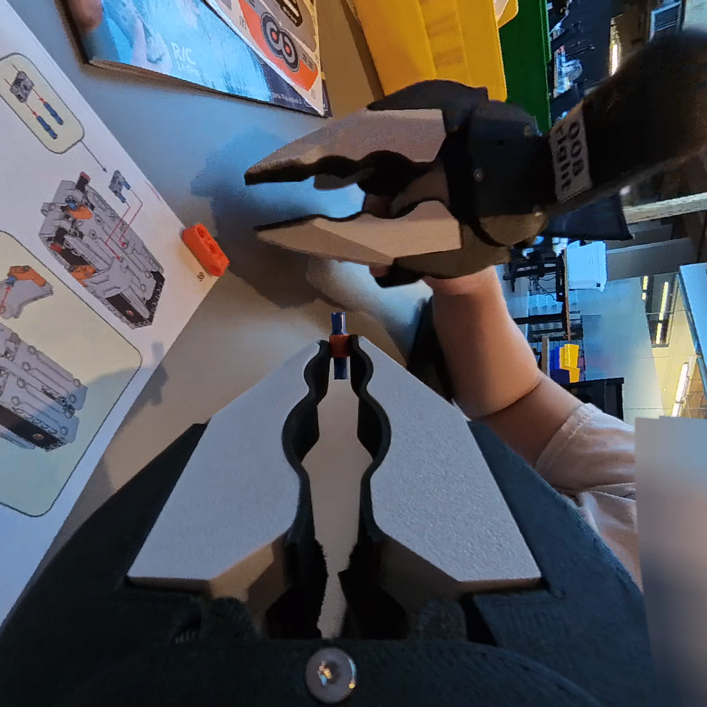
[request] how far away is the blue toy box at x=167, y=14 from the grey table at x=265, y=324
a) 7.7 cm
b) 43.7 cm
c) 13.7 cm
d) 24.4 cm
[reply] c
[request] From this vantage point, how far off is point x=11, y=335?
a) 12.3 cm
b) 40.4 cm
c) 22.3 cm
[reply] a
[request] Looking at this photo, is point x=348, y=246 or point x=587, y=528 farther from where the picture was taken?
a) point x=587, y=528
b) point x=348, y=246
[reply] b
